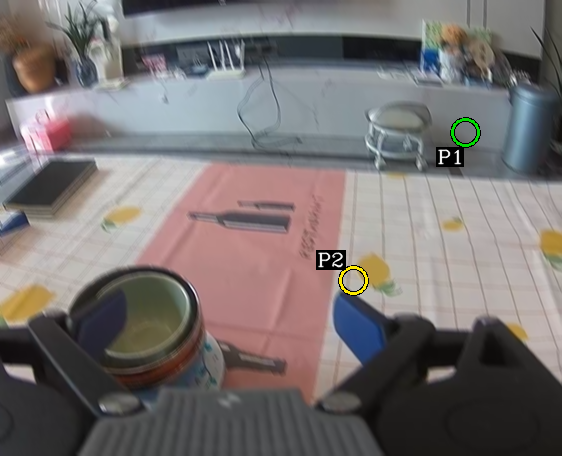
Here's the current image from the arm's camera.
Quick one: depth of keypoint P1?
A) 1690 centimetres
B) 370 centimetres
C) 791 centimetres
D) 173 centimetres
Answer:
D
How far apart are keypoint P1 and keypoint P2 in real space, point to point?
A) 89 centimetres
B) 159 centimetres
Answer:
B
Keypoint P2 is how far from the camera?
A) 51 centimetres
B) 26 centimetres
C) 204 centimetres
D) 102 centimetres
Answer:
A
